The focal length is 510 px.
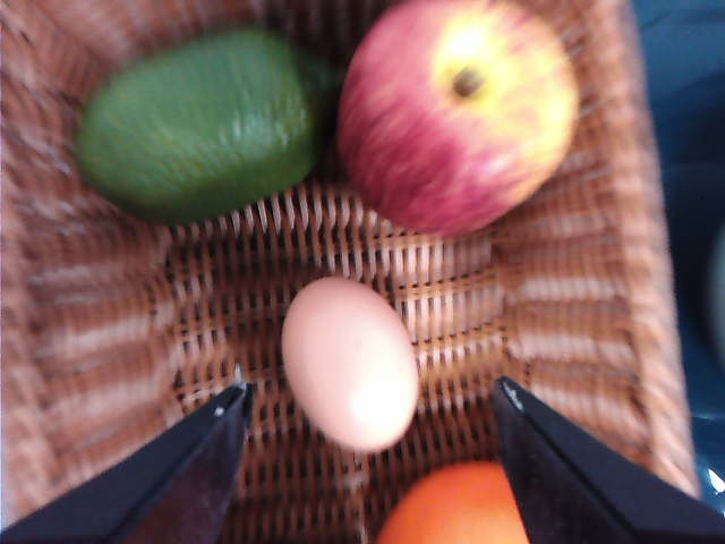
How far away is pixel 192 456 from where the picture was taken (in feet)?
0.30

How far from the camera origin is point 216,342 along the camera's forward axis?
0.651 feet

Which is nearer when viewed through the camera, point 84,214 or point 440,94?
point 440,94

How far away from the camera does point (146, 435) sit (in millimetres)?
178

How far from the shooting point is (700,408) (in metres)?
0.23

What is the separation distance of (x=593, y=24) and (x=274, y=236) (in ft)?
0.43

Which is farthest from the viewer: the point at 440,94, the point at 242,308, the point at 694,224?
the point at 694,224

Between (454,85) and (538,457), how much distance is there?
0.09 meters

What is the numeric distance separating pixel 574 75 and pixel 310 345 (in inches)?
4.86

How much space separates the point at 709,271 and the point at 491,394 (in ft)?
0.37

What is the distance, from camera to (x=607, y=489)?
0.08 m

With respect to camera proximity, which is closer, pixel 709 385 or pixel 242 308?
pixel 242 308

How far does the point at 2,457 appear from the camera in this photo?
139 mm

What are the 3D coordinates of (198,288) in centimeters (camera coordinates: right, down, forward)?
(-6.8, 0.7, 19.6)

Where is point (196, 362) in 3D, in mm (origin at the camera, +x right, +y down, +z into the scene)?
(-68, 34, 196)

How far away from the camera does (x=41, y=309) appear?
146 mm

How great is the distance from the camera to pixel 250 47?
0.487 feet

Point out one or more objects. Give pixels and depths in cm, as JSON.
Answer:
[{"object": "egg", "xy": [348, 362], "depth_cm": 16.3}]
